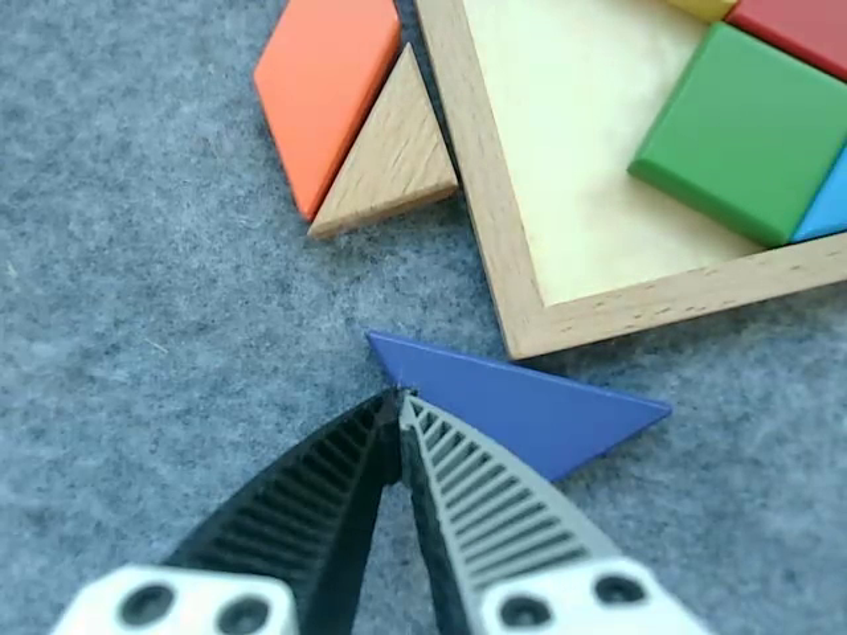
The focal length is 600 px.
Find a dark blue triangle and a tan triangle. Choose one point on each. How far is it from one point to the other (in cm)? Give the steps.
Dark blue triangle: pixel (553, 422), depth ~ 12.0 cm
Tan triangle: pixel (395, 171), depth ~ 12.7 cm
Difference in the image plane ~ 6.1 cm
Depth difference = 12.7 - 12.0 = 0.7 cm
Straight-line distance = sqrt(difference in the image plane**2 + depth difference**2) = sqrt(6.1**2 + 0.7**2) = 6.1 cm
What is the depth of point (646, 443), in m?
0.13
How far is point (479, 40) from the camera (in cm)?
13.5
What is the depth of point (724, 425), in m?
0.13
